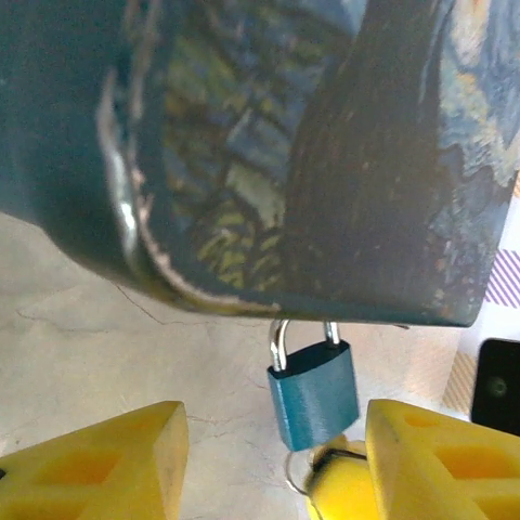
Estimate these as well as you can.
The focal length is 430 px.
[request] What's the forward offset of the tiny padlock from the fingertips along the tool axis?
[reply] 0.023 m
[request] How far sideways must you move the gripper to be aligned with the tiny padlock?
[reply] 0.011 m right
